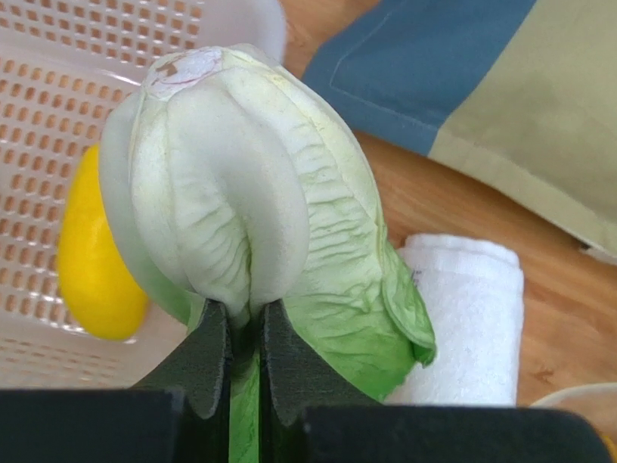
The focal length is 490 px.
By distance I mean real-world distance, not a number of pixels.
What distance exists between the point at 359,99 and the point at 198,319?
9.75 inches

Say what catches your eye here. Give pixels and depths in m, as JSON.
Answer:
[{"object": "cabbage", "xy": [250, 207], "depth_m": 0.120}]

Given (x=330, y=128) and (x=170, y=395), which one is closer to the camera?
(x=170, y=395)

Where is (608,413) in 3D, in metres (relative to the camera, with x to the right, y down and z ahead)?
(0.243, 0.149, 0.425)

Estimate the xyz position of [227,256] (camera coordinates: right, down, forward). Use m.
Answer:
(-0.020, 0.006, 0.121)

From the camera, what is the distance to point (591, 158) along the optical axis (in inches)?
13.63

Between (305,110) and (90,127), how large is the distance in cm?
26.0

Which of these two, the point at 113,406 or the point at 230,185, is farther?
the point at 230,185

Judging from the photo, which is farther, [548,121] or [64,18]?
[548,121]

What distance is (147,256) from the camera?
124 millimetres

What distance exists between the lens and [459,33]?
1.074 ft

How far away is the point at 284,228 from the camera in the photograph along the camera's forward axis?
0.395ft

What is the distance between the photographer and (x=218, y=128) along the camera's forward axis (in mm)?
116

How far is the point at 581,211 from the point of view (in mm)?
380

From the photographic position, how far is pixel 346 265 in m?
0.141

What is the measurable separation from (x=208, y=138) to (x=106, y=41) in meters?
0.234

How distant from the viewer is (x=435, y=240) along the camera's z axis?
35.4cm

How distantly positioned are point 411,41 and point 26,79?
0.264 meters
